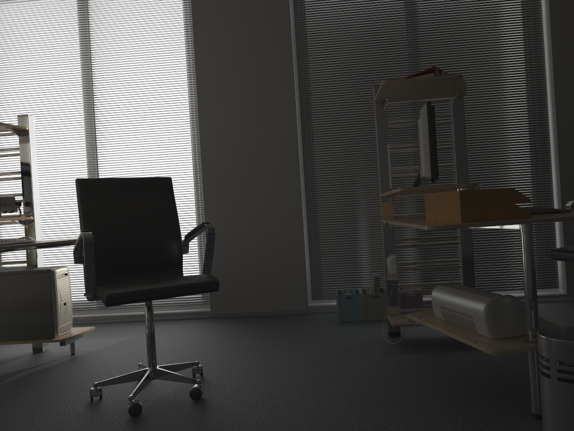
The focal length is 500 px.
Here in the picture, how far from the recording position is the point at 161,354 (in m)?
3.02

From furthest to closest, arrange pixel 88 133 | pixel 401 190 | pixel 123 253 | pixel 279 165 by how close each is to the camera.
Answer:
pixel 88 133, pixel 279 165, pixel 123 253, pixel 401 190

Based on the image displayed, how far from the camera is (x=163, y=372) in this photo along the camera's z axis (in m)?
2.31

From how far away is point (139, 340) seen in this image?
343 centimetres

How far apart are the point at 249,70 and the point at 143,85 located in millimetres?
966

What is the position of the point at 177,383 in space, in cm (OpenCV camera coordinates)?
(-54, 83, 247)

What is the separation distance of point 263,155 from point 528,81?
7.12 feet

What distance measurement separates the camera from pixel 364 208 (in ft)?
13.2

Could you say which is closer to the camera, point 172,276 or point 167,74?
point 172,276

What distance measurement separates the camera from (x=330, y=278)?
4.05 meters

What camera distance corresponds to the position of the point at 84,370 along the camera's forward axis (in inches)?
110

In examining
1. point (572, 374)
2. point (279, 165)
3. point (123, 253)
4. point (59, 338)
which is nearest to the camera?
point (572, 374)

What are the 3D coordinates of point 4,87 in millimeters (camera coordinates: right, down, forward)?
(-2484, -1125, 4366)

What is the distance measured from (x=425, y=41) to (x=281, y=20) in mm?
1166

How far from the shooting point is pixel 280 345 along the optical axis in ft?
10.00

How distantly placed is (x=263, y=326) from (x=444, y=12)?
2839 millimetres

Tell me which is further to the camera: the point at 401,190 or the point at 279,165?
the point at 279,165

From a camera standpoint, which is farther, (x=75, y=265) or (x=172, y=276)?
(x=75, y=265)

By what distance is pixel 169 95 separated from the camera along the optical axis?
4.26 metres

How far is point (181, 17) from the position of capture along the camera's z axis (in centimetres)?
424

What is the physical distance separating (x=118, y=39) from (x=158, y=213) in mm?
2295

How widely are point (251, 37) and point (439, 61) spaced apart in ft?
5.00

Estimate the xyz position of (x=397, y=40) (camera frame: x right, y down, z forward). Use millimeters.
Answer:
(890, -1408, 3995)
